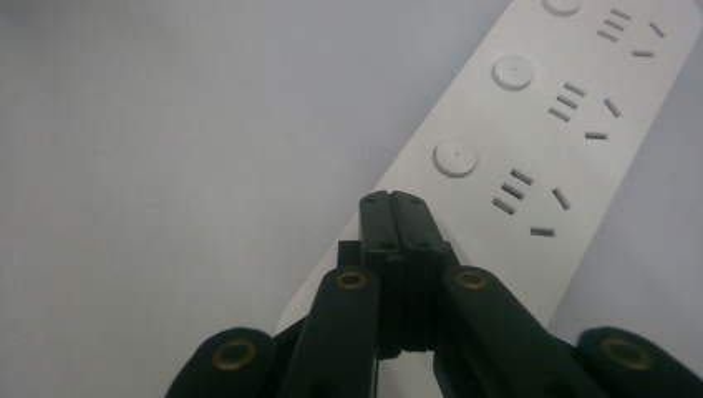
> What's the depth to the point at 630,62?
a: 3in
b: 5in
b
> Does the point at 617,211 sit beyond the 4in mark from the camera?
a: No
b: Yes
b
> How far is the point at 92,236 from where the picture was taken?
a: 6in
b: 22in
c: 11in
d: 3in
a
> Estimate the distance that separates the point at 405,130 and the point at 174,214.
a: 23in
b: 13in
c: 4in
d: 7in
c
> What's the depth to the point at 174,214?
a: 3in
b: 2in
c: 6in
d: 11in
c
> What distance separates the point at 630,62 from the point at 617,211?
a: 8in
b: 2in
c: 4in
d: 1in
b
> Checking: how far is the point at 317,237 from my camera right now?
a: 6in
b: 4in
a
